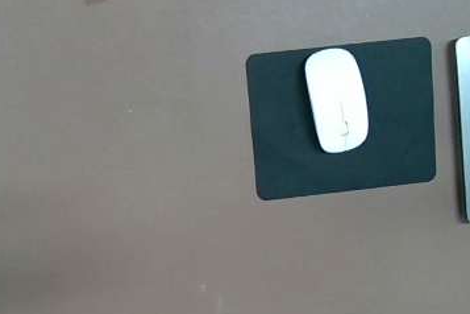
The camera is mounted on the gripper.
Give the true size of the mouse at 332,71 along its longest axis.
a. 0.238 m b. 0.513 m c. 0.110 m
c
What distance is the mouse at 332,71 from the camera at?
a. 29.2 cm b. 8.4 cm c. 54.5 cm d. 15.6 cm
c
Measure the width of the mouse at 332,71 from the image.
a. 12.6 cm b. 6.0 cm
b
